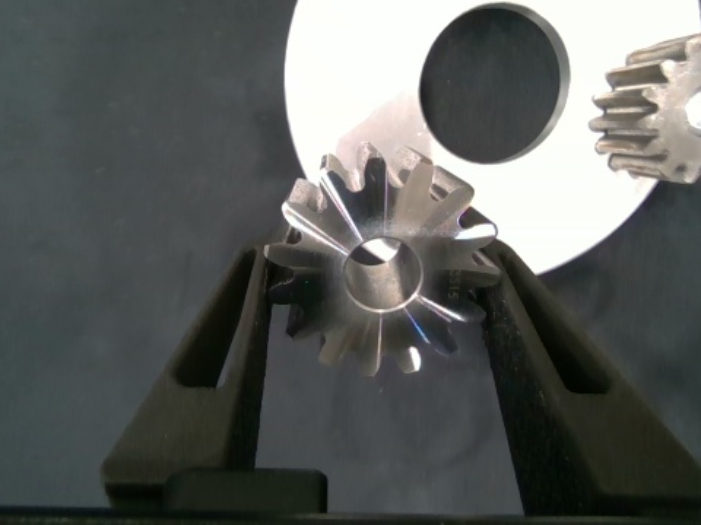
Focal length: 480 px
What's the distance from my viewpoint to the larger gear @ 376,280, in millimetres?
About 109 millimetres from the camera.
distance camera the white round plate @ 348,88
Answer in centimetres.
About 16 centimetres.
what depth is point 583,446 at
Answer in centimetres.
Its depth is about 7 centimetres.
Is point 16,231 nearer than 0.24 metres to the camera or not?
Yes.
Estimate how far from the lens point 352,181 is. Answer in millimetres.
Looks like 105 millimetres.
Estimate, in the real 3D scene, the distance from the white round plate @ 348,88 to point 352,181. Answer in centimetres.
Roughly 7 centimetres.
